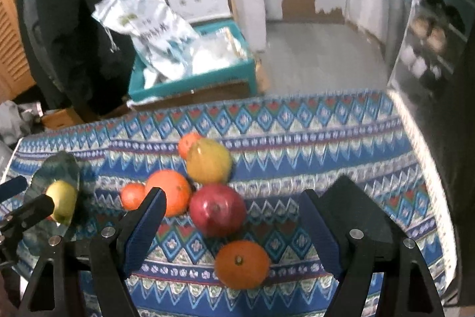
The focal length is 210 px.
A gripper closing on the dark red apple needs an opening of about 6.7 cm.
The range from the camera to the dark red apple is 22.6 cm.
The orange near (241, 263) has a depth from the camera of 19.0 cm.
